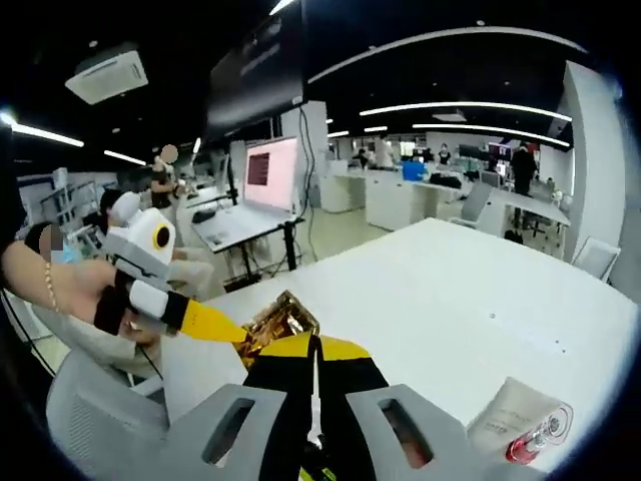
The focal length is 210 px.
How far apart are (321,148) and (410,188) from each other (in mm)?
2591

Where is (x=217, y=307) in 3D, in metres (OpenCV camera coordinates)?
(-0.236, 0.156, 0.451)

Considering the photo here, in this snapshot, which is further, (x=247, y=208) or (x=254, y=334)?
(x=247, y=208)

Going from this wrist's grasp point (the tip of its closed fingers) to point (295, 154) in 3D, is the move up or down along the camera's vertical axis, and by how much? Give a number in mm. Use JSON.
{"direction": "up", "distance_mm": 298}

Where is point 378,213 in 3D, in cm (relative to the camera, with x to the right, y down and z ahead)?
(86.6, -39.5, 291.5)

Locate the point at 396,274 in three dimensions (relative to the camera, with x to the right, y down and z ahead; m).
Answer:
(0.214, 0.087, 0.543)

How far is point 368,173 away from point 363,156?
1697 mm

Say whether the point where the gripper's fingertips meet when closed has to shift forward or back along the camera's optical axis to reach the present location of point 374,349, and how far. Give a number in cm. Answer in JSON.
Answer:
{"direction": "forward", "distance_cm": 19.4}

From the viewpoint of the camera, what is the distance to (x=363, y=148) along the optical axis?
4.892 metres

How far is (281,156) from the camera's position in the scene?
603 millimetres

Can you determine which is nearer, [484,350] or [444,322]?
[484,350]

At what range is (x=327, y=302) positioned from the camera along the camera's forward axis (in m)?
0.461

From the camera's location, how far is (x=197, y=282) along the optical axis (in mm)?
1209

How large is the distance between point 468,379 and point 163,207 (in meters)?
2.294

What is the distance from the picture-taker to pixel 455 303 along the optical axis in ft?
1.288

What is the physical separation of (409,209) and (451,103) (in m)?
3.376

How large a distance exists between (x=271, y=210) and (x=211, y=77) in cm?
71.6

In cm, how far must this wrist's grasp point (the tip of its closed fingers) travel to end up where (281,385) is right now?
7.0

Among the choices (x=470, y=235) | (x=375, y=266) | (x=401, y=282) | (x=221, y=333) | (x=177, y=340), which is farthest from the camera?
(x=470, y=235)

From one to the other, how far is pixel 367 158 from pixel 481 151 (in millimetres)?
2986

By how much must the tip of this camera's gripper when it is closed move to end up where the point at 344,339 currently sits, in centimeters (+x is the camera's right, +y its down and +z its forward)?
(3.7, 12.1, 22.6)

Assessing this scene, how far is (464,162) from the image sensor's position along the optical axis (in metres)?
4.224

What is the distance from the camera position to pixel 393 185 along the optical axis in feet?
8.301

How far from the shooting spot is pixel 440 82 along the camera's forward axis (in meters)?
2.666

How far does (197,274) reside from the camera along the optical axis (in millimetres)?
1214

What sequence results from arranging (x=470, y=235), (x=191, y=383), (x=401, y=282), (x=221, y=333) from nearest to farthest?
1. (x=221, y=333)
2. (x=191, y=383)
3. (x=401, y=282)
4. (x=470, y=235)
